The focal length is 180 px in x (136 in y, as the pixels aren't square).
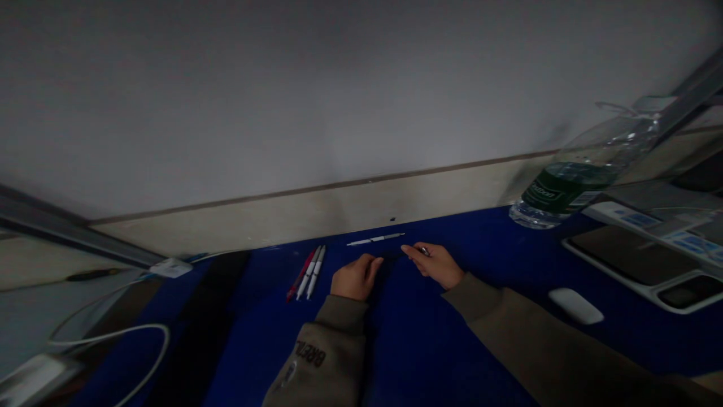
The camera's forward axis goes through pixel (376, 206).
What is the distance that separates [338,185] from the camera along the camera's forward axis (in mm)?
374

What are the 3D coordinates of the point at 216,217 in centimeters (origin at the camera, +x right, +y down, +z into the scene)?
(-34.1, 3.1, 39.1)

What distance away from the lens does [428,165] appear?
1.247ft

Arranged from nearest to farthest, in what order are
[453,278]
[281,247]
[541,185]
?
[453,278] → [541,185] → [281,247]

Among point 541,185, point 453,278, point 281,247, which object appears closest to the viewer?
point 453,278

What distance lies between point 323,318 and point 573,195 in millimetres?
513

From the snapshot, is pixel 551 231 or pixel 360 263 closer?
pixel 360 263

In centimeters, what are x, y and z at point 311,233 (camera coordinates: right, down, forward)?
(-16.4, 9.0, 45.7)

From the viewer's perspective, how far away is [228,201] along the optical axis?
36.8 cm

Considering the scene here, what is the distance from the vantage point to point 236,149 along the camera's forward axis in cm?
33.6

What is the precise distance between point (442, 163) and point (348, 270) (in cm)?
32.8

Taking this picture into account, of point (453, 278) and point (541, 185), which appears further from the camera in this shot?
point (541, 185)

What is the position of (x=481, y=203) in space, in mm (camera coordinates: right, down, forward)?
(284, -9, 501)

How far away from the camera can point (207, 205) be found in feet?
1.209

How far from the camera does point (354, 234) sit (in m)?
0.473

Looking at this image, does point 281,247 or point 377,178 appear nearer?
point 377,178

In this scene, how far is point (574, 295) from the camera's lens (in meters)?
0.301

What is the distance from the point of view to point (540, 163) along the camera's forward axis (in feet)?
1.366

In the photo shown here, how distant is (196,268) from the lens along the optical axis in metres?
0.442

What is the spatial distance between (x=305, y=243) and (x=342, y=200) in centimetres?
19.1

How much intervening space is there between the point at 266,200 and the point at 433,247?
0.354 meters

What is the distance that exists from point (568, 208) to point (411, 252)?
1.085 feet

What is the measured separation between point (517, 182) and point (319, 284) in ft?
1.858
